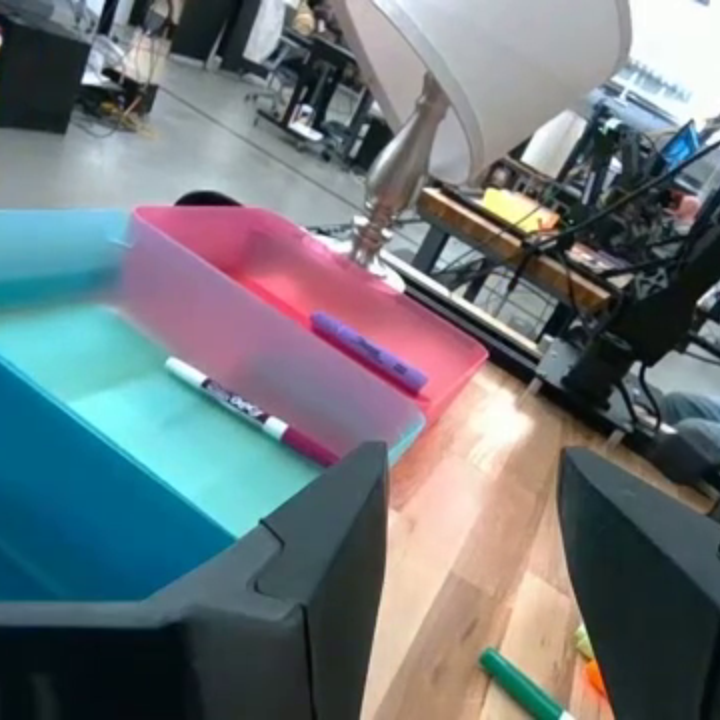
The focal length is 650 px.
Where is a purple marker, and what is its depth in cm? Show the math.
Pixel: (407, 371)
Endpoints: (313, 318), (423, 387)
Size in the image = sqrt((423 - 313)^2 + (387 - 318)^2) = 130 px
Physical size ≈ 11.7 cm
Distance = focal length * physical size / size in the image = 650 * 11.7 / 130 = 58.5 cm
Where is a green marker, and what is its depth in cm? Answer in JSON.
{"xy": [513, 687], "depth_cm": 32.3}
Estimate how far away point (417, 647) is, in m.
0.32
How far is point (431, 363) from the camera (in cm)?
58.3
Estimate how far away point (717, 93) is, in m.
3.94
